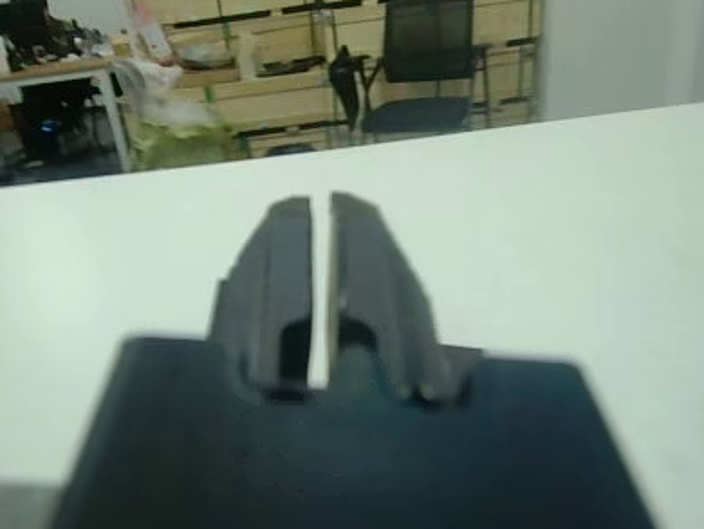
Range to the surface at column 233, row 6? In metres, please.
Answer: Depth: 2.582 metres.
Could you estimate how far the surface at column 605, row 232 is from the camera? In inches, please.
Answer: Looks like 16.1 inches.
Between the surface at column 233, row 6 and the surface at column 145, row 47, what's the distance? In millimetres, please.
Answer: Close to 492 millimetres.
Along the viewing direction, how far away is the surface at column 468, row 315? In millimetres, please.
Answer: Maybe 330 millimetres.
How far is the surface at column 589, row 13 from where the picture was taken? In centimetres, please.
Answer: Its depth is about 231.4 centimetres.
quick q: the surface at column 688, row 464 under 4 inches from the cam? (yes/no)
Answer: no
